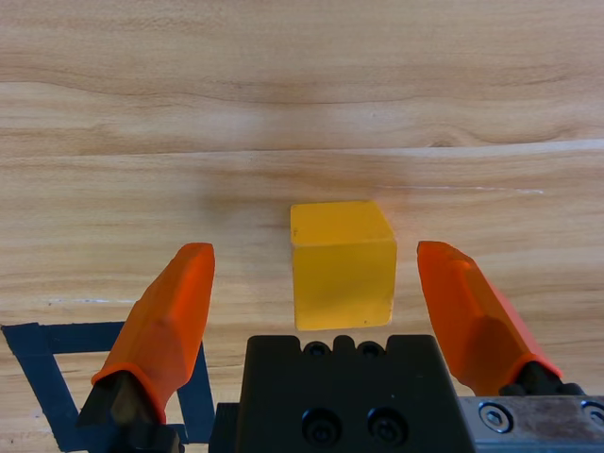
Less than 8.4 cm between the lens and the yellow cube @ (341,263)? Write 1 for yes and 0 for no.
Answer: 0
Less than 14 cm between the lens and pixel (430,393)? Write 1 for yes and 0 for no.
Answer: 1
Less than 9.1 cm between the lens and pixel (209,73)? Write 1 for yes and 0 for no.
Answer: 0
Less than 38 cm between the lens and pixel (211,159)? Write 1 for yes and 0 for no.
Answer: 1
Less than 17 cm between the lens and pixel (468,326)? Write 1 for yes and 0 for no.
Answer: 1
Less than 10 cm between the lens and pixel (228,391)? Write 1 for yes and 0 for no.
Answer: 0
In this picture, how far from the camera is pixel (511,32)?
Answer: 13.9 cm
